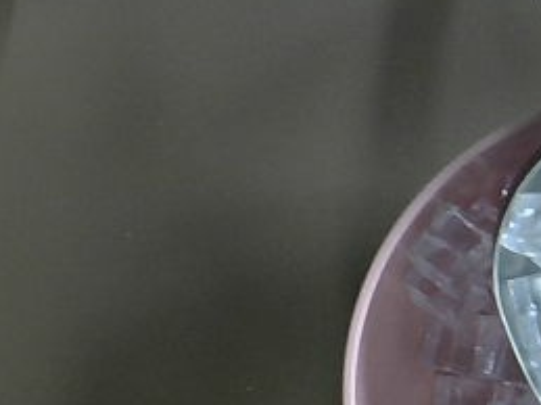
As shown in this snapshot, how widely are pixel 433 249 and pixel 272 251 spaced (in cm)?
8.7

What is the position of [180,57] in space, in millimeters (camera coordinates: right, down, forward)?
(-40, -64, 433)

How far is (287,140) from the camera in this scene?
426mm

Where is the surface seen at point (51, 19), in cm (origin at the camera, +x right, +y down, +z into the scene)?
(-9.9, -8.3, 43.7)

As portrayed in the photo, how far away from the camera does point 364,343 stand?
0.322 metres

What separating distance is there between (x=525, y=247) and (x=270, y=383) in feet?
0.430

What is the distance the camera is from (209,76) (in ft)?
1.416

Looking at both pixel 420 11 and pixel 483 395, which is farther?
pixel 420 11

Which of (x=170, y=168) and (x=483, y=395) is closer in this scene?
(x=483, y=395)

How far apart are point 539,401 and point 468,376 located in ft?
0.210

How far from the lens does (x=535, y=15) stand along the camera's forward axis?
43.7 centimetres

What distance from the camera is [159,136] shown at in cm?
42.6

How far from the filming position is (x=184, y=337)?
40.9 centimetres

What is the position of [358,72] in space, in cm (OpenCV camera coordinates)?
(3.7, -5.6, 43.2)

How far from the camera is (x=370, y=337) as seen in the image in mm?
332

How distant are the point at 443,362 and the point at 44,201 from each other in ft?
0.597

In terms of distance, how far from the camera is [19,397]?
404 mm

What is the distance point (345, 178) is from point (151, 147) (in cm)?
8.5

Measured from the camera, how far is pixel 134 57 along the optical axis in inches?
17.05
